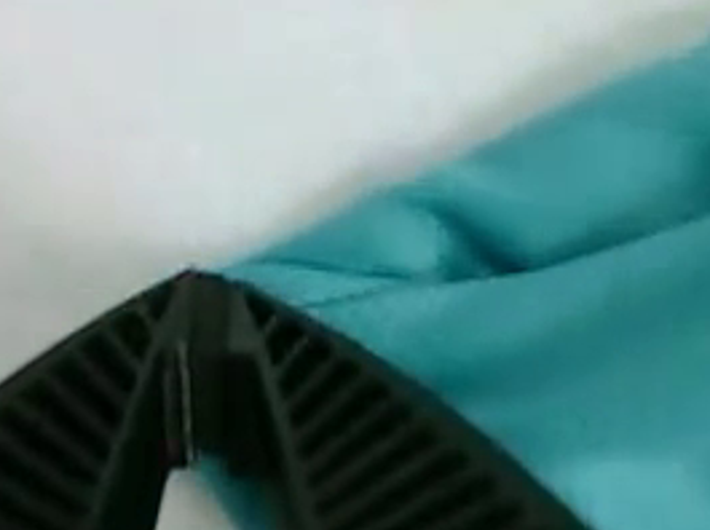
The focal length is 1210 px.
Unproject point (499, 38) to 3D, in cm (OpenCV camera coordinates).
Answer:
(1.6, -2.5, 13.4)

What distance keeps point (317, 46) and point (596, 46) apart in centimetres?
3.1

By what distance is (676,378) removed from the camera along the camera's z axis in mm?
143

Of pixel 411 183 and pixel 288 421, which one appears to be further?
pixel 411 183

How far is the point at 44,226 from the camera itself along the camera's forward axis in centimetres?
13.7

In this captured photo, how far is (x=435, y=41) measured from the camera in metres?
0.13

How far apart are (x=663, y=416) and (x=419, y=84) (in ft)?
0.16

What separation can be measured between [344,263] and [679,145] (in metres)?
0.04

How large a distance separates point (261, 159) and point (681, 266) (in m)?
0.05

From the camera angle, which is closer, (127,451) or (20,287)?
(127,451)

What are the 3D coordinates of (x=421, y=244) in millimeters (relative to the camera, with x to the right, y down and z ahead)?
(8, -2, 139)

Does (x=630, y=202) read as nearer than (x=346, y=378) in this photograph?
No

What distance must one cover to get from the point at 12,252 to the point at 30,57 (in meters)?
0.02

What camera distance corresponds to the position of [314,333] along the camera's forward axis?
11.8 cm

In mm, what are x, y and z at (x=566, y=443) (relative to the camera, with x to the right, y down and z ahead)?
(25, 21, 146)

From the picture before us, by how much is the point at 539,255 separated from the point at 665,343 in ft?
0.06

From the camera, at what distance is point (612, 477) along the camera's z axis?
147 mm

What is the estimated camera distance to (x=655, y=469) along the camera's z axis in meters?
0.15

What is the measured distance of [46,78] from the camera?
0.13 meters

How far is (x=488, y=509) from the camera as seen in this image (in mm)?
97

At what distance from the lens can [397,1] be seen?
0.435ft
